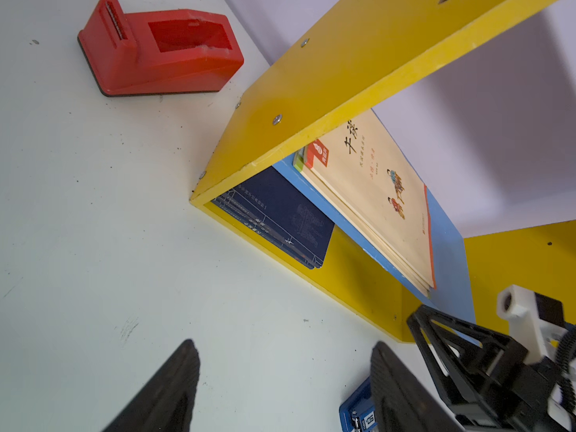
1. How much further along its pointing direction must the tool tip go to reach the level of the book at <265, 203>? Use a full sentence.
Moving straight along its axis, the tool tip reaches the level of the book at <265, 203> after 0.242 meters.
2. Which side of the fingers is the red tape dispenser on, and how far over? Use a full sentence.
In the left-right direction, the red tape dispenser is displaced from the claw by 0.124 meters to the left.
3. how far away is the red tape dispenser from the camera in this shot
Use a full sentence.
The depth of the red tape dispenser is 0.265 meters.
4. To line the tool tip up with the red tape dispenser, do you move up or down in the image? Use a full sentence.
Per the wrist feed, pointing the jaws at the red tape dispenser needs a move up.
5. What's the sideways correction so the jaws line up with the book at <265, 203>? Use a full sentence.
The off-center distance of the book at <265, 203> from the gripper centerline is 0.024 meters to the left.
